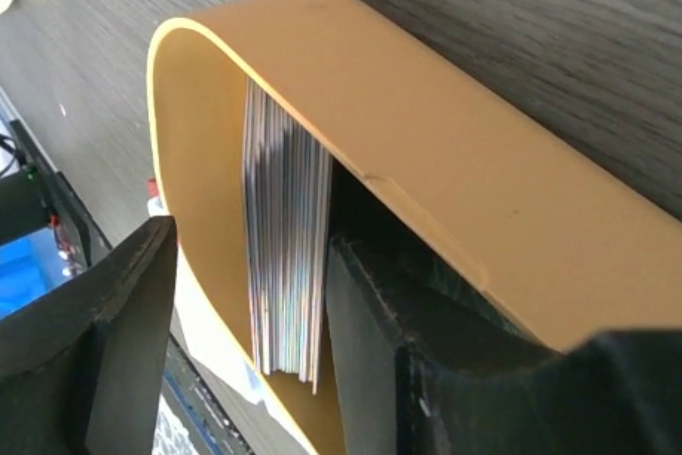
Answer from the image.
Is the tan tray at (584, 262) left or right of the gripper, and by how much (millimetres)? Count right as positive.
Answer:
50
